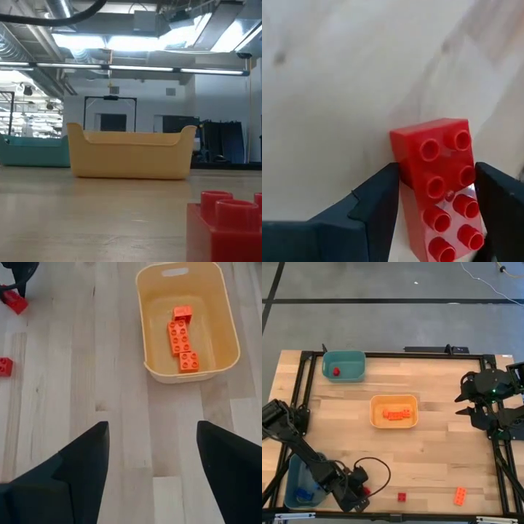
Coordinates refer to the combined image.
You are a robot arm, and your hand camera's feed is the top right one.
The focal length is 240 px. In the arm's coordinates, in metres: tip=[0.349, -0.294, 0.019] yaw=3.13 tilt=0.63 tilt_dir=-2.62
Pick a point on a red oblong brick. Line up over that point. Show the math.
Red oblong brick: pixel (439, 181)
Spot straight below the gripper: (433, 174)
Error right in the picture: about -0.005 m (measured parallel to the ground, though from here the point appears right of the landing spot)
Error up in the picture: about -0.001 m
Picture right, in the arm's axes = (cos(yaw), sin(yaw)) = (cos(3.13), sin(3.13)) = (-1.000, 0.012)
Picture up, in the arm's axes = (-sin(yaw), cos(yaw)) = (-0.012, -1.000)
Move = error right * picture right + error up * picture up = -0.005 * (-1.000, 0.012) + (-0.001) * (-0.012, -1.000) = (0.005, 0.001) m
Target = tip + move = (0.349, -0.294) + (0.005, 0.001) = (0.354, -0.293) m
Length of the move = sqrt(0.005^2 + 0.001^2) = 0.005 m
Lined up already (within 0.02 m)? 0.005 < 0.02, so yes
